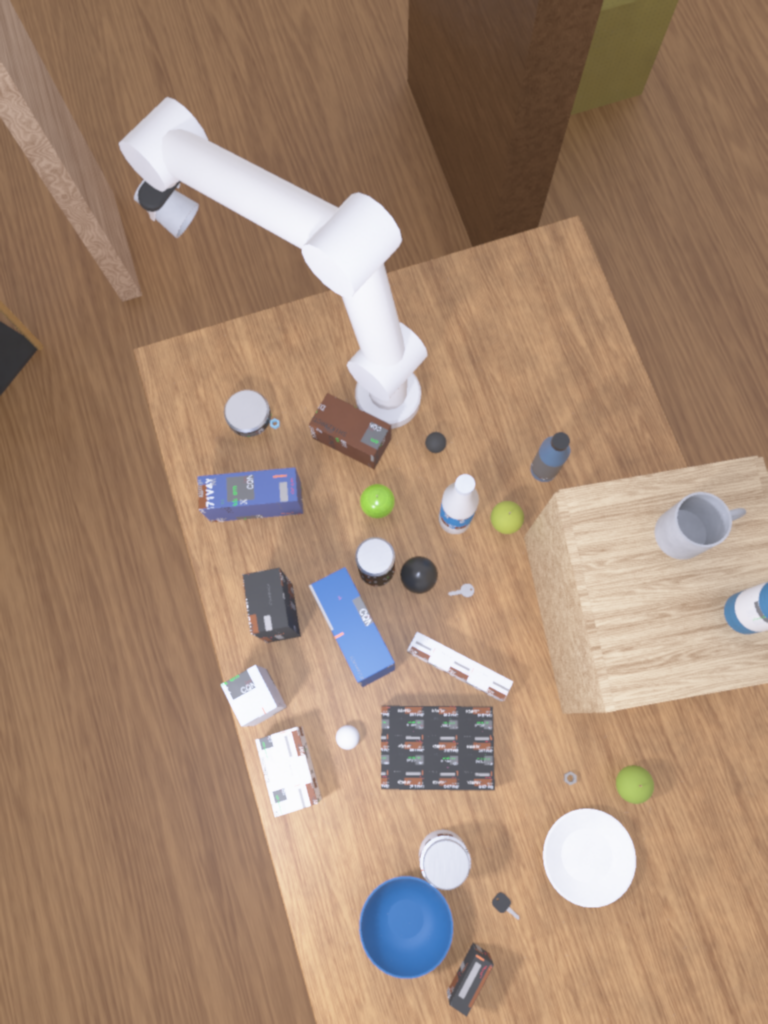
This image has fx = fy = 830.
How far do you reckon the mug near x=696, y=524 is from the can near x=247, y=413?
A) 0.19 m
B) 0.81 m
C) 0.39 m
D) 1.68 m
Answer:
B) 0.81 m
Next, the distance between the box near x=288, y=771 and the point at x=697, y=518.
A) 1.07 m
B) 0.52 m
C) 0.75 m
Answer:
C) 0.75 m
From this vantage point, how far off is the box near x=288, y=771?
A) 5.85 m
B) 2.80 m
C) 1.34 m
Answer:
C) 1.34 m
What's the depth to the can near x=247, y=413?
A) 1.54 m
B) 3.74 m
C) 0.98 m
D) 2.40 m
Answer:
A) 1.54 m
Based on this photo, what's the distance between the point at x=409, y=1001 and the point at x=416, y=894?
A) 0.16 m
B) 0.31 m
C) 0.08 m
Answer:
A) 0.16 m
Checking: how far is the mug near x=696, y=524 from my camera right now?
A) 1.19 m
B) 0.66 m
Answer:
A) 1.19 m
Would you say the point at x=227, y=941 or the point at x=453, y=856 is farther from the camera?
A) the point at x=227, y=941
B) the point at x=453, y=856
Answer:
A) the point at x=227, y=941
